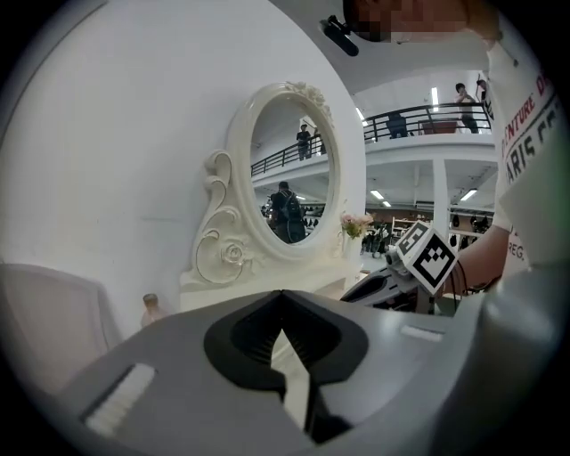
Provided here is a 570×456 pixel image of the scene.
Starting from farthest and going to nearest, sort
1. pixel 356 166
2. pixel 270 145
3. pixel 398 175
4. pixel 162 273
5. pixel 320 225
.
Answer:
pixel 398 175 → pixel 356 166 → pixel 320 225 → pixel 270 145 → pixel 162 273

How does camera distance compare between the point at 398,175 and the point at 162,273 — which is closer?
the point at 162,273

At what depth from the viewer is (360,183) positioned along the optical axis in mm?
878

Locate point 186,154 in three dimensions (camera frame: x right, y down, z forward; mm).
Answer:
(-226, -167, 253)

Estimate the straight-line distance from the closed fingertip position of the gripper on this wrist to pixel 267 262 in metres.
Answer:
0.287

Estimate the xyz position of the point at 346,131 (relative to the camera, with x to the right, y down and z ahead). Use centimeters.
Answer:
(39.7, -59.1, 69.5)

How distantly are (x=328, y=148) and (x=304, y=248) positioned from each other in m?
0.517

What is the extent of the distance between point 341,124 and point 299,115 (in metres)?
0.342

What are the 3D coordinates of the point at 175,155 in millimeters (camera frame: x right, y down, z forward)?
(-247, -161, 237)

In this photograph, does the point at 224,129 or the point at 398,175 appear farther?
the point at 398,175

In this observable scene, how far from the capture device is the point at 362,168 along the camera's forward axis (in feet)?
3.084

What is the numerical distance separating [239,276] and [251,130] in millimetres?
376

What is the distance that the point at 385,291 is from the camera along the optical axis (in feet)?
0.511

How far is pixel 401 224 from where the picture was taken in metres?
4.639

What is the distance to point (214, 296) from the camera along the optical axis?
26.1 centimetres

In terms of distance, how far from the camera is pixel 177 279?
258mm

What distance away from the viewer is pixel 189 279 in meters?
0.252

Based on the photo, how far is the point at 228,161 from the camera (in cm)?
27.3

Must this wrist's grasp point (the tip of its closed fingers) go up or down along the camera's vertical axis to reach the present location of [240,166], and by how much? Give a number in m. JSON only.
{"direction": "up", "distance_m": 0.193}

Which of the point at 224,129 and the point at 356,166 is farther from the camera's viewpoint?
the point at 356,166

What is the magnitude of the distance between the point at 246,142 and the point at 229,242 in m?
0.245

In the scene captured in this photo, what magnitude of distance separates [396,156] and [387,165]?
31.5 centimetres

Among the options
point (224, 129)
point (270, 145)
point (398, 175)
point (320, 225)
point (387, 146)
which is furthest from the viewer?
point (398, 175)

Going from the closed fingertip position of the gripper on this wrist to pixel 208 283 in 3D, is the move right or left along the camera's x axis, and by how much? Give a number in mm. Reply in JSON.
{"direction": "left", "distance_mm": 181}

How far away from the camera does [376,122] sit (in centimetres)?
272.6

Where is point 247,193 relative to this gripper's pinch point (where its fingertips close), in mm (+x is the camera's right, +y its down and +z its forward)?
(-94, -129, 200)

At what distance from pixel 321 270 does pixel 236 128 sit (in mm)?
559
